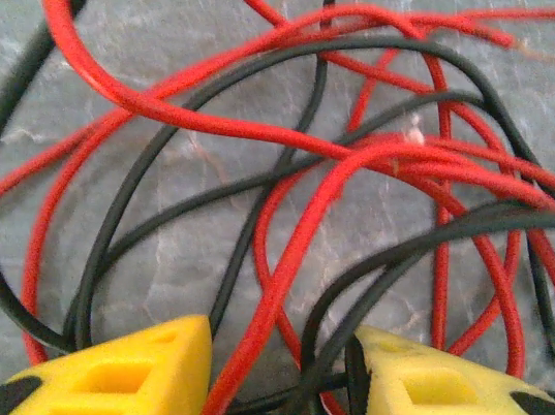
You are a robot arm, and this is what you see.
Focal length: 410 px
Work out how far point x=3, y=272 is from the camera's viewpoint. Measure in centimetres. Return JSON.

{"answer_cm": 9.4}

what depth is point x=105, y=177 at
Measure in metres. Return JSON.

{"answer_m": 0.103}

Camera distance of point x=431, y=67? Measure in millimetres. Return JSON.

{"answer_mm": 122}

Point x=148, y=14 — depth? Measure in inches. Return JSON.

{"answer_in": 4.5}

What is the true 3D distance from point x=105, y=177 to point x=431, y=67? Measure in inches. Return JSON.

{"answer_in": 3.9}

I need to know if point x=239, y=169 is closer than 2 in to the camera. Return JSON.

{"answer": false}

